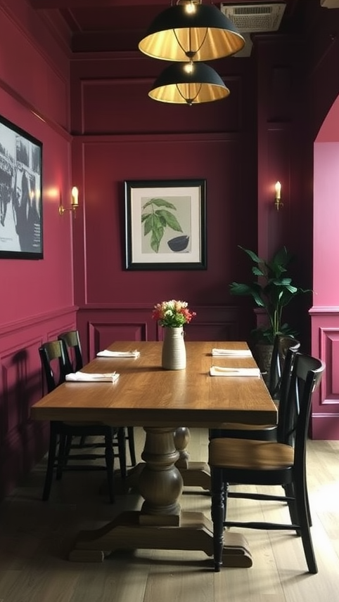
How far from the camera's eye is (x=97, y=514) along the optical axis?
3293mm

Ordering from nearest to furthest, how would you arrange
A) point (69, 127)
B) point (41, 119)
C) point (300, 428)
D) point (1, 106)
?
point (300, 428) < point (1, 106) < point (41, 119) < point (69, 127)

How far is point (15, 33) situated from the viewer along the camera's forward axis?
3.81 m

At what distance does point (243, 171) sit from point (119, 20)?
1.67 metres

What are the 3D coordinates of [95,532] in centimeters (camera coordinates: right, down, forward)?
(-36, 111, 285)

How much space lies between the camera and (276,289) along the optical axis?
4.86 m

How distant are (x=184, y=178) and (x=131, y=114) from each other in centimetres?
74

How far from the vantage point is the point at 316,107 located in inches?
183

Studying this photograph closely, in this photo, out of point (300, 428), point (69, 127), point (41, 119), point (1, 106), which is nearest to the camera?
point (300, 428)

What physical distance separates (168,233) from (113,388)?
9.11ft

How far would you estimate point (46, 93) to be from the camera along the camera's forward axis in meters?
4.55

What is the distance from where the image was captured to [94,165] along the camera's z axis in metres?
5.35

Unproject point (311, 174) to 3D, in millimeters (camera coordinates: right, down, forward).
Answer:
(1131, -1011, 4736)

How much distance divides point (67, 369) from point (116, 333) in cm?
152

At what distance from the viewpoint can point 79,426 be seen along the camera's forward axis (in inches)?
136

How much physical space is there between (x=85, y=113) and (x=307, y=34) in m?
2.01

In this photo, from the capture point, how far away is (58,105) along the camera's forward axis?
4.92 m

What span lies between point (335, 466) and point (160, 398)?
2.04m

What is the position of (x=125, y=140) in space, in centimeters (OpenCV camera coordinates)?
(-40, -145, 531)

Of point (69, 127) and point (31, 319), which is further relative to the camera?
point (69, 127)

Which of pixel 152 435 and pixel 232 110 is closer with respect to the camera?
pixel 152 435

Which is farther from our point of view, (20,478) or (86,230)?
(86,230)

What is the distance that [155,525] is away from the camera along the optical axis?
112 inches
